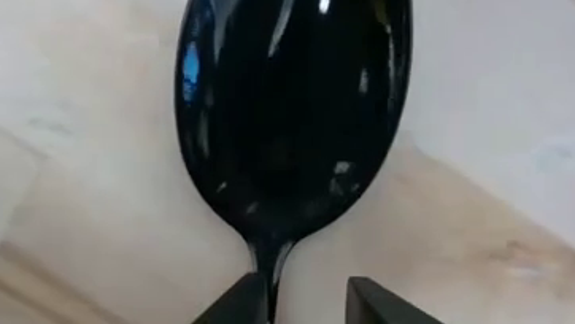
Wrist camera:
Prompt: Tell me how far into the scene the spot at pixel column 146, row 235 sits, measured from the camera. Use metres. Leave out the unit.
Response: 0.111

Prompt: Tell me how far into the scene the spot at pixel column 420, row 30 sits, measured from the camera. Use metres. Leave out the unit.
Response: 0.114

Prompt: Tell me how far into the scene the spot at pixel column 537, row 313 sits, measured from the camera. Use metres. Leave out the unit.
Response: 0.120

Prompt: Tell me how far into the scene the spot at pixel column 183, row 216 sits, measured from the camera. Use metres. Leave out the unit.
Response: 0.111

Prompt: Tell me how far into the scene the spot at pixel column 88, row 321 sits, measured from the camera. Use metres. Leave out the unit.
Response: 0.111

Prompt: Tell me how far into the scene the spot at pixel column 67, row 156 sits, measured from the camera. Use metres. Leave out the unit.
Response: 0.108

